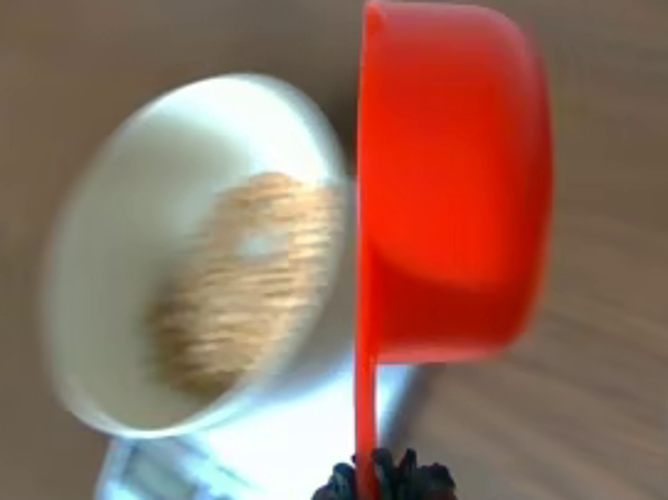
Operator: Quick one: depth of the spot at pixel 11,33? Give it in cm.
Robot: Looks like 72.0 centimetres.
Operator: The spot at pixel 479,102 — depth? Give it in cm.
Robot: It's about 11.4 centimetres away.
Operator: Depth of the spot at pixel 545,333 from the viewer? Give it in cm.
Robot: Around 35.9 centimetres.
Operator: How far does the spot at pixel 191,451 lie from the point of view of this shot? Give it in cm.
Robot: I'd say 42.5 centimetres.
Operator: Find the distance between the spot at pixel 191,451 and the spot at pixel 516,407. Give it in cm.
Robot: My estimate is 17.6 centimetres.
Operator: Determine whether the spot at pixel 102,415 is positioned at a distance of less than 20 centimetres from the camera. Reply YES or NO.
Robot: NO
